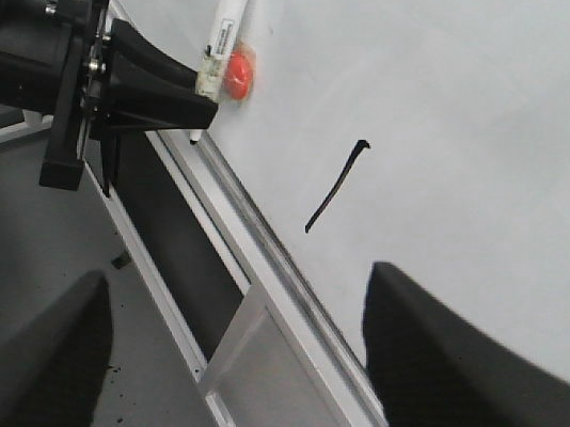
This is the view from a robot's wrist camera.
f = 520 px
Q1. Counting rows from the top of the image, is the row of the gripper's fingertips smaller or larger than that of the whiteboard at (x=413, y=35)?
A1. Larger.

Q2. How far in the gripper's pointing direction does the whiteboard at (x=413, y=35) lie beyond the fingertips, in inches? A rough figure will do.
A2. Approx. 4 in.

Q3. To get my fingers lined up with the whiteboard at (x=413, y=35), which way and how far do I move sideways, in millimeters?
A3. Right by 66 mm.

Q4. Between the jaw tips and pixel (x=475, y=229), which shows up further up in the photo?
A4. Pixel (x=475, y=229).

